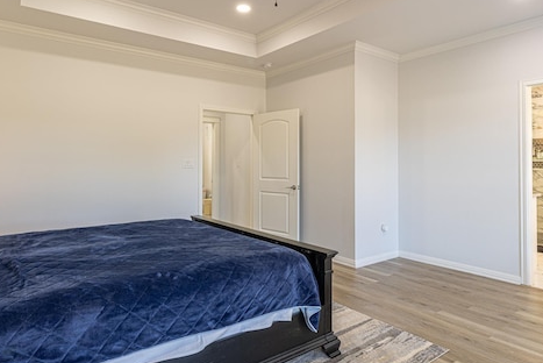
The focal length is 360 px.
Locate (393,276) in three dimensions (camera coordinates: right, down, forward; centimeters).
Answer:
(132, 102, 401)

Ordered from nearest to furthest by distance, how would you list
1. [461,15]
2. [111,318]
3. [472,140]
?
1. [111,318]
2. [461,15]
3. [472,140]

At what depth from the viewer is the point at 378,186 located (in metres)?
4.54

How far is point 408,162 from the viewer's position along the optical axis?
466 centimetres

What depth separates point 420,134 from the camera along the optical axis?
14.8 ft

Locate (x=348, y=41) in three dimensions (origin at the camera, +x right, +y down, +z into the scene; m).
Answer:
(0.87, -1.60, 4.10)

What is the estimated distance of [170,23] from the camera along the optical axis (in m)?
3.94

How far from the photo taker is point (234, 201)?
6.23 meters

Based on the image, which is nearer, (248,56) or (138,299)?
(138,299)

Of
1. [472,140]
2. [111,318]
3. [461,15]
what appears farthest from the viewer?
[472,140]

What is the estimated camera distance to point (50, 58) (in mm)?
3759

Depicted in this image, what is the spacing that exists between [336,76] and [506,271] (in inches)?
111

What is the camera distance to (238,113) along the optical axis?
17.2ft

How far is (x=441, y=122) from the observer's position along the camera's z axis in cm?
430

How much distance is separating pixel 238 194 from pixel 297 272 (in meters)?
3.99

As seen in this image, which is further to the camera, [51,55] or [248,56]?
[248,56]

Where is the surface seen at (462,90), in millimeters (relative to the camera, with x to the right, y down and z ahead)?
(2142, -1031, 4106)

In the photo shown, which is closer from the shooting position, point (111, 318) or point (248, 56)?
point (111, 318)

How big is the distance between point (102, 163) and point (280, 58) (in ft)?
8.41

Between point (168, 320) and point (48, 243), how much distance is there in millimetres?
1347

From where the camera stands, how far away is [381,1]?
320 centimetres

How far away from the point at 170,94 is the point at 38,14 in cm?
162

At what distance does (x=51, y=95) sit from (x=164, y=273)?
301cm
